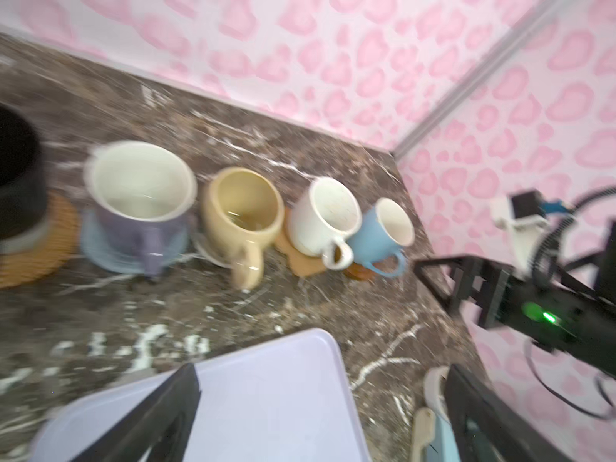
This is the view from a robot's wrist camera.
Q1. left or right of the gripper, the light blue cup?
A1. right

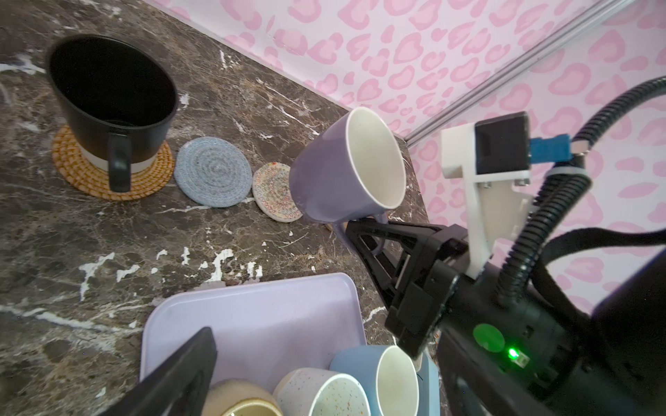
Q2. left or right of the gripper, the lavender mug at (348, 176)?
A2. right

